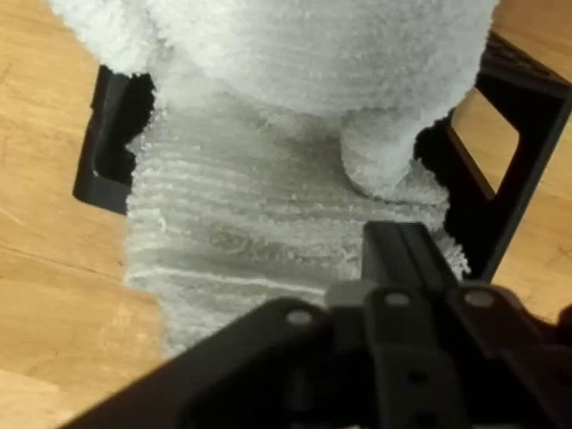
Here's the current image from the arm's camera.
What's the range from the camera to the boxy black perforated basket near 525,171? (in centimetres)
Roughly 20.7 centimetres.
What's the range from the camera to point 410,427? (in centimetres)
Roughly 8.5 centimetres.
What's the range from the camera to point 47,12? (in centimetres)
Roughly 32.5 centimetres.
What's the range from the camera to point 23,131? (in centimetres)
Roughly 35.0 centimetres.
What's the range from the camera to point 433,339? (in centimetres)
Roughly 10.7 centimetres.
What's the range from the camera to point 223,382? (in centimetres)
Roughly 10.0 centimetres.
